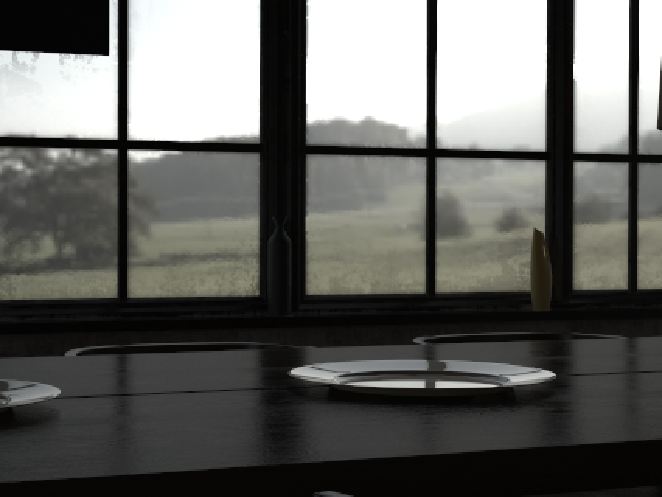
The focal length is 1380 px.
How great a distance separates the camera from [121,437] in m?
2.04

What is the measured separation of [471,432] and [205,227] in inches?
111

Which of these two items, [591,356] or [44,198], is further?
[44,198]

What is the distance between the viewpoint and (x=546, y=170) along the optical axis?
17.7ft

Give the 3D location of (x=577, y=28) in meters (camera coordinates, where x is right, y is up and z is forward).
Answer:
(0.97, 0.87, 5.43)

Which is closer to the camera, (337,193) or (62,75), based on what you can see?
(62,75)

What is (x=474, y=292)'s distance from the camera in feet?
17.3

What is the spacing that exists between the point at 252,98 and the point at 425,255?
890mm

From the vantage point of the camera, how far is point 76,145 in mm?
4638

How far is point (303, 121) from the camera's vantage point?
4.96m

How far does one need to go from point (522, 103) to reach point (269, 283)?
50.7 inches

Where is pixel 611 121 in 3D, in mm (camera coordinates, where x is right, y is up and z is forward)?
(1116, 504, 5502)

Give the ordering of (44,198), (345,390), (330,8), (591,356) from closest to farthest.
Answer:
(345,390), (591,356), (44,198), (330,8)

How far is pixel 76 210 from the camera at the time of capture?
15.3ft

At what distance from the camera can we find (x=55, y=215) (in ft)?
15.2

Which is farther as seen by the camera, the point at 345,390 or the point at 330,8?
the point at 330,8

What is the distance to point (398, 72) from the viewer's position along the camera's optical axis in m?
5.12

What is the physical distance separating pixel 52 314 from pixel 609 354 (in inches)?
78.7

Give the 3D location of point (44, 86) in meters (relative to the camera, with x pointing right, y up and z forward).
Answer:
(-0.96, 0.54, 4.60)

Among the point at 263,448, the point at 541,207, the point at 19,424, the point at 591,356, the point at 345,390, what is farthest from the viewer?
the point at 541,207

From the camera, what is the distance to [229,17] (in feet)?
15.9

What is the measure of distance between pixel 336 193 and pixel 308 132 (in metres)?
0.24

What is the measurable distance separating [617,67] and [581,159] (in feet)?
1.34
